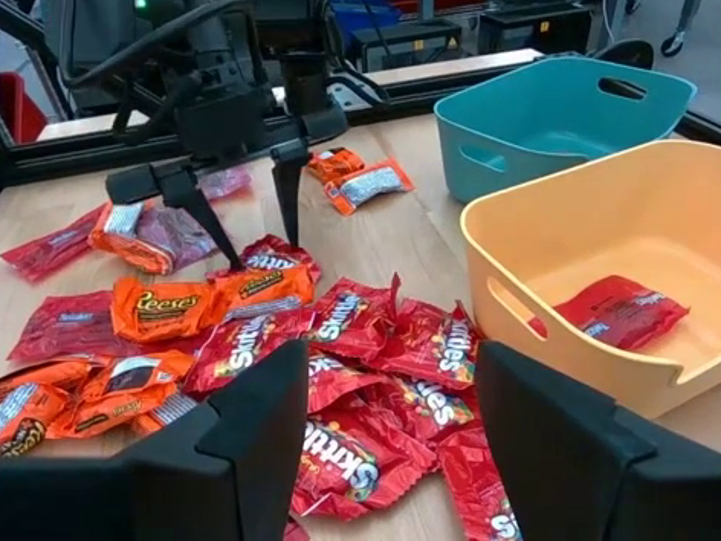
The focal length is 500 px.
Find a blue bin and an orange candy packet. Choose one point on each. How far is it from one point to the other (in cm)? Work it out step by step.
Blue bin: pixel (536, 121), depth ≈ 52.1 cm
Orange candy packet: pixel (159, 310), depth ≈ 34.2 cm
Gap in the image plane ≈ 37.7 cm
Depth gap = 52.1 - 34.2 = 17.9 cm
Distance = √(gap in the image plane² + depth gap²) = √(37.7² + 17.9²) = 41.7 cm
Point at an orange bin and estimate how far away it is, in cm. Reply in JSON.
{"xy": [675, 214], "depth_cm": 35.9}
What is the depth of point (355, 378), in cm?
27.1
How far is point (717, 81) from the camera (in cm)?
291.2
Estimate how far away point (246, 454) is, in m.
0.06
